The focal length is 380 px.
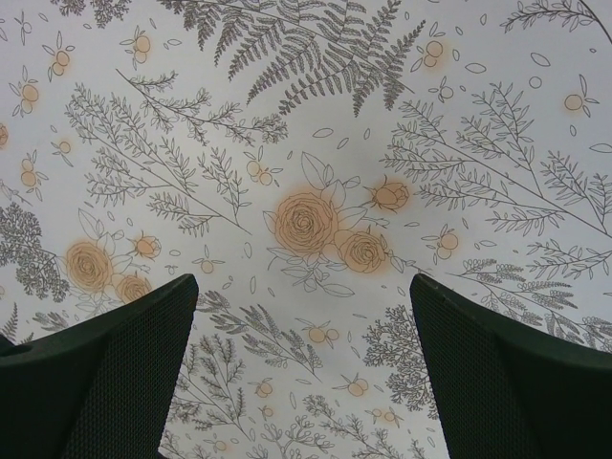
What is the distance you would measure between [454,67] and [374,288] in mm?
137

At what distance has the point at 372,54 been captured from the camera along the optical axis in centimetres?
21.1

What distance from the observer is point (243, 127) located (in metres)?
0.235

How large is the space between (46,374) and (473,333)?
9.1 centimetres

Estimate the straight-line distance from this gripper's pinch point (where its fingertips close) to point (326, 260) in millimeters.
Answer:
96

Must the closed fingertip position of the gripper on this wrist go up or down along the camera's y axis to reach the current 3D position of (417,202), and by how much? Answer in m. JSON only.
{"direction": "up", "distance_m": 0.038}

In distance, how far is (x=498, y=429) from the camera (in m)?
0.081

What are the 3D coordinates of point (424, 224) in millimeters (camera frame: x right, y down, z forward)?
(71, -6, 227)

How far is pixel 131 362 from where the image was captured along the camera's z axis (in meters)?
0.094

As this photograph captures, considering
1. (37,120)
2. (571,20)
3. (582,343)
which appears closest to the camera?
(571,20)

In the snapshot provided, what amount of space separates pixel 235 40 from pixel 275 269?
5.68 inches

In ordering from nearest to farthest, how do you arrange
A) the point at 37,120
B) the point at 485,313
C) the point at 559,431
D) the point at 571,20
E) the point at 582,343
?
the point at 559,431 < the point at 485,313 < the point at 571,20 < the point at 582,343 < the point at 37,120

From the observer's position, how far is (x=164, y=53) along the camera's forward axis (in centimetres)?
23.4

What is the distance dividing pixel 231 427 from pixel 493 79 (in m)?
0.296

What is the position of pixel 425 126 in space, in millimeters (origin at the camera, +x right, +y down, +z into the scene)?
(68, -61, 214)

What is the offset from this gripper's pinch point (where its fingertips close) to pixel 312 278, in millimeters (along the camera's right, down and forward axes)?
(5, 11, 99)

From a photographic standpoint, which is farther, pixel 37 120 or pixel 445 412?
pixel 37 120

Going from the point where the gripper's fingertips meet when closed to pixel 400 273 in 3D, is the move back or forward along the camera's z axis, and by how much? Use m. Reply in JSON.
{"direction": "forward", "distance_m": 0.087}

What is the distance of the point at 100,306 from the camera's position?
0.944ft

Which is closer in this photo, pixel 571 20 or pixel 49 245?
pixel 571 20

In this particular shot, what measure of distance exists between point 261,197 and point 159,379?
14.9 centimetres

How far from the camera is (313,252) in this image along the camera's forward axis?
24.5 cm

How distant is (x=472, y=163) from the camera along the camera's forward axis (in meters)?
0.214

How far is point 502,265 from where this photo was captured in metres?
0.223

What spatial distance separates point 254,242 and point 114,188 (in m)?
0.108

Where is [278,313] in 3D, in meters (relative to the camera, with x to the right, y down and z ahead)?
(-0.019, 0.055, 0.259)

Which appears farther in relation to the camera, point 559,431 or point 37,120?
point 37,120
